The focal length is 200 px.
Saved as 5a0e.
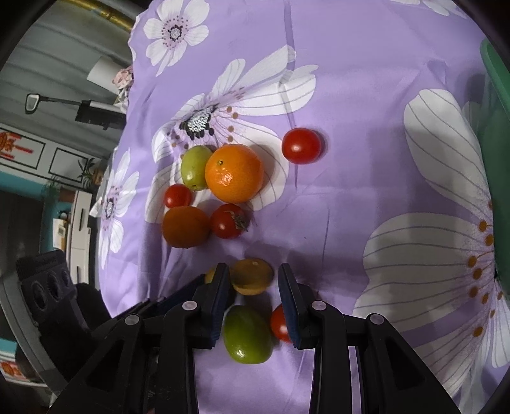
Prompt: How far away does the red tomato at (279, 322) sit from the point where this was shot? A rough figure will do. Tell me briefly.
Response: Roughly 0.11 metres from the viewpoint.

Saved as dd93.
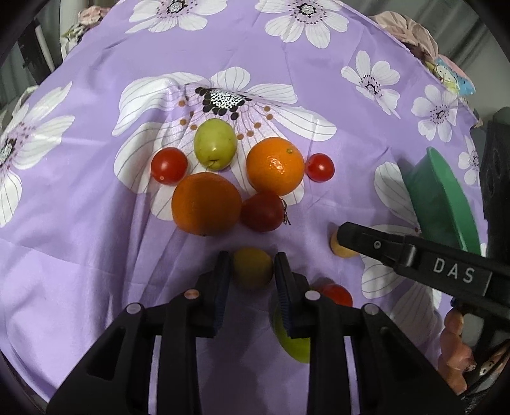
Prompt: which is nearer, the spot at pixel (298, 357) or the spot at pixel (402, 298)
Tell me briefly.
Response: Pretty sure it's the spot at pixel (298, 357).

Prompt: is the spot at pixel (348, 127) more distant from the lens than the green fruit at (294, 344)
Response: Yes.

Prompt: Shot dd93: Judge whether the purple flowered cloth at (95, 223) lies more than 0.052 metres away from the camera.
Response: Yes.

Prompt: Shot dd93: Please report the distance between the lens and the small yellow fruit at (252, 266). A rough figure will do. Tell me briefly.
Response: Its depth is about 0.11 metres.

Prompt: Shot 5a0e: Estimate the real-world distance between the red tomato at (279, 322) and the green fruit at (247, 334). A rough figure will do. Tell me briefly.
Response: About 0.02 metres.

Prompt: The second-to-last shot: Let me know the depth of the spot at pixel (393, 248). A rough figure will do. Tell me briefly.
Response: Approximately 0.09 metres.

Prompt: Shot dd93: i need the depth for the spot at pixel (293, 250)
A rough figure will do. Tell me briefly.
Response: It's roughly 0.14 metres from the lens.

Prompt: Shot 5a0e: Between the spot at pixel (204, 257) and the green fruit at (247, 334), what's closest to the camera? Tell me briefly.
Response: I'd say the green fruit at (247, 334).

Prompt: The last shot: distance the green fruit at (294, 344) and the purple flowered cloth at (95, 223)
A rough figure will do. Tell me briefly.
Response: About 0.13 metres, straight-line.

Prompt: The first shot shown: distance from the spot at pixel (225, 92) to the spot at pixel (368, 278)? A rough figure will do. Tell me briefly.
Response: 0.23 metres

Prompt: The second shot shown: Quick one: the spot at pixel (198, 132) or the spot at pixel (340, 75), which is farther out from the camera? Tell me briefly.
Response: I think the spot at pixel (340, 75).

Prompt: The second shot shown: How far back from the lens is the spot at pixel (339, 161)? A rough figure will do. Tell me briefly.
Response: It's roughly 0.19 metres from the lens.

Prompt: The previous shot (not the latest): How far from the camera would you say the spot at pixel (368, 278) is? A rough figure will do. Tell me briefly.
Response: 0.10 metres, roughly.

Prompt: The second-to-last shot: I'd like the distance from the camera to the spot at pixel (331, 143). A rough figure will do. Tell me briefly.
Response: 0.13 metres, roughly.

